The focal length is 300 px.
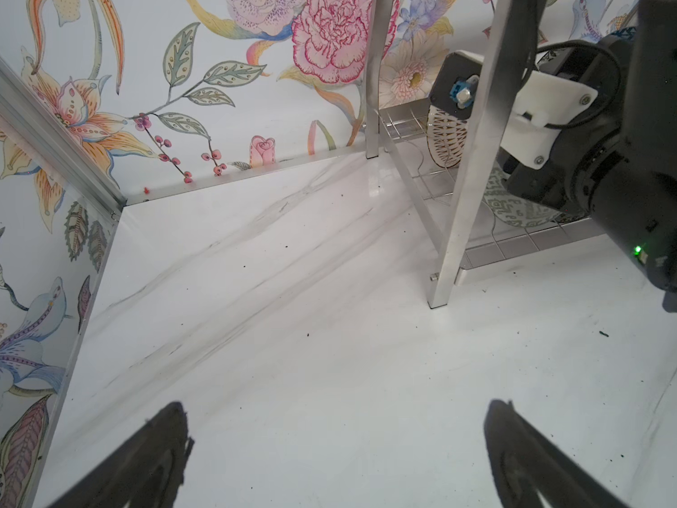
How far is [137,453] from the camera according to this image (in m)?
0.074

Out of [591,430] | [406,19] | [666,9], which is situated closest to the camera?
[666,9]

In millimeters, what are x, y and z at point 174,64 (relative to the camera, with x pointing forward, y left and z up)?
(413, 228, 246)

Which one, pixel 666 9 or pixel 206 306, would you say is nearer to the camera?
pixel 666 9

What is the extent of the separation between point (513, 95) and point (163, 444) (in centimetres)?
21.0

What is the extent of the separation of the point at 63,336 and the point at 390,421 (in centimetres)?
44.9

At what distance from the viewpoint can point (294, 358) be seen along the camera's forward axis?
0.337m

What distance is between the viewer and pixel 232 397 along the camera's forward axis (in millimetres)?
323

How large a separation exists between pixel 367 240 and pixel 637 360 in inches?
11.78

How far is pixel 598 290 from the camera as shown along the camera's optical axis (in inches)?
13.26

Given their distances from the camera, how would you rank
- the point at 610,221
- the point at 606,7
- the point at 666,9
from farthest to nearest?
the point at 606,7
the point at 610,221
the point at 666,9

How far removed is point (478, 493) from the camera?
0.850 ft

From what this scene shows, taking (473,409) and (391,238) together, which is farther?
(391,238)

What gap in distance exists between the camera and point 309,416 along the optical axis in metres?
0.305

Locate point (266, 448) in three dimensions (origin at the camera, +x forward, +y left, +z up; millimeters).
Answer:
(294, 69, -174)

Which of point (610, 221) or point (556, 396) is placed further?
point (556, 396)

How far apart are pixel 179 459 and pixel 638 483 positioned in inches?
13.85

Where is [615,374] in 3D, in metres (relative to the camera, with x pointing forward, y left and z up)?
(0.293, -0.265, -0.108)

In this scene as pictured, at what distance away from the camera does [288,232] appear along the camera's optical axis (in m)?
0.437

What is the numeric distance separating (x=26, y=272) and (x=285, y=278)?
1.083ft

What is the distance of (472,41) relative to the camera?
47.6cm

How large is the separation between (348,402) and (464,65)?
0.942 feet

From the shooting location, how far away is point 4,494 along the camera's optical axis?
0.323 meters
